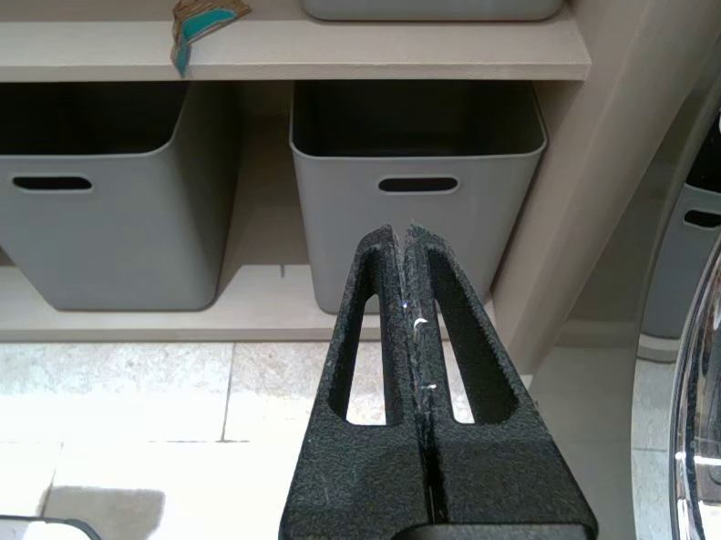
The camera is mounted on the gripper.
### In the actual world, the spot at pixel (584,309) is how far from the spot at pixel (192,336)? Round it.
Straight-line distance, the spot at pixel (584,309) to the spot at pixel (192,336): 53 cm.

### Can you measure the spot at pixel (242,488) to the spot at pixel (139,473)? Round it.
The segment joining the spot at pixel (242,488) and the spot at pixel (139,473) has a length of 13 cm.

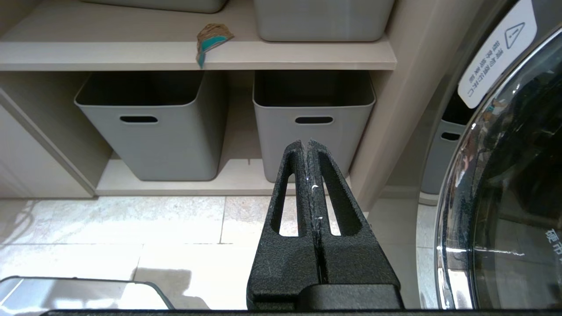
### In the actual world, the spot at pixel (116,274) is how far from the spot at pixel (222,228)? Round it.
Straight-line distance, the spot at pixel (116,274) to the spot at pixel (222,228): 28 cm.

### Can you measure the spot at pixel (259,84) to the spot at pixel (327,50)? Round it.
The segment joining the spot at pixel (259,84) and the spot at pixel (327,50) has a length of 21 cm.

